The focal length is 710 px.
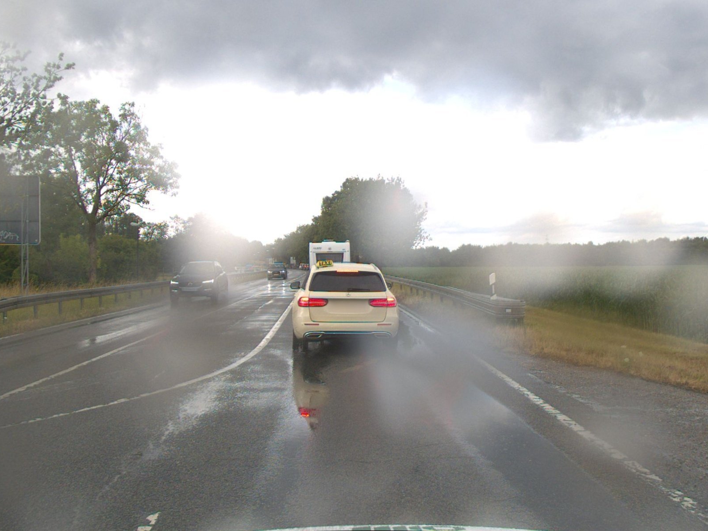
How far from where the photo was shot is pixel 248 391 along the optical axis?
339 inches

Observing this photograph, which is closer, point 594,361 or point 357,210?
point 594,361

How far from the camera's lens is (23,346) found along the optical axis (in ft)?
44.9

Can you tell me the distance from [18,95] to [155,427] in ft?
90.0

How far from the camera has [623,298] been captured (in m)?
25.1

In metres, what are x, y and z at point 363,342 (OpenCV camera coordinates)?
(0.16, 1.16, 11.36)

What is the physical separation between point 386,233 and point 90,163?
4045 centimetres

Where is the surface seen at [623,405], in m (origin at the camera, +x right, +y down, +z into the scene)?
(2.92, 1.45, 7.68)

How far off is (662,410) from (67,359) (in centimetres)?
897

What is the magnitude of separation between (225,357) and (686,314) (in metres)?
15.2

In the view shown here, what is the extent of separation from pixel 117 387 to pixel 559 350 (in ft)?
22.5

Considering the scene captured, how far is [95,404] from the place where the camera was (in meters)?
7.92

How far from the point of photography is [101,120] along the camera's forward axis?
39.8 m

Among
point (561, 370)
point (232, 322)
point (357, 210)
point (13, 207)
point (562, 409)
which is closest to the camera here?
point (562, 409)

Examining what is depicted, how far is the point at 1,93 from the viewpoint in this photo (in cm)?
2913

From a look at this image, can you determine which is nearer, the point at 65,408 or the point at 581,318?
the point at 65,408

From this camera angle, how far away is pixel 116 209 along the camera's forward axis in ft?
141

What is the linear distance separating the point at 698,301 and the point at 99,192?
3408 centimetres

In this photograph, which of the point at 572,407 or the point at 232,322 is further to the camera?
the point at 232,322

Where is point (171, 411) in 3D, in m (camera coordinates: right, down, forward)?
(-1.89, 1.44, 7.45)

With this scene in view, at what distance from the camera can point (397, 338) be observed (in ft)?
39.2

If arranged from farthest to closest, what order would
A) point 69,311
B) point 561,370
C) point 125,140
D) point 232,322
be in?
1. point 125,140
2. point 69,311
3. point 232,322
4. point 561,370

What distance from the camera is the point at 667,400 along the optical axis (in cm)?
816
